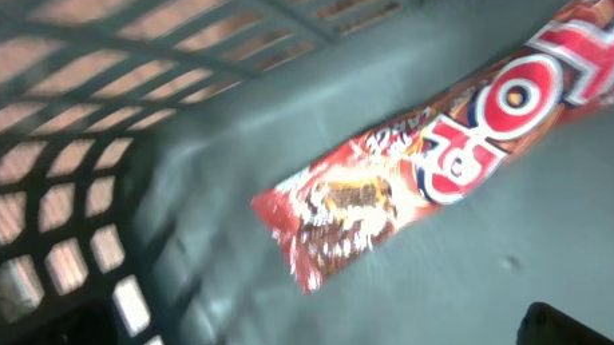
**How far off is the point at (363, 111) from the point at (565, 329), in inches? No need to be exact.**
5 inches

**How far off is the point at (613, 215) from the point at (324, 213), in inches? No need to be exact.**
5 inches

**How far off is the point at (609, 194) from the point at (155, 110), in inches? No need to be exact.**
8 inches

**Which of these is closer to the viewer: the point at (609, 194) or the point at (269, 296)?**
the point at (609, 194)

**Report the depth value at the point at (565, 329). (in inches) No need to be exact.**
3 inches

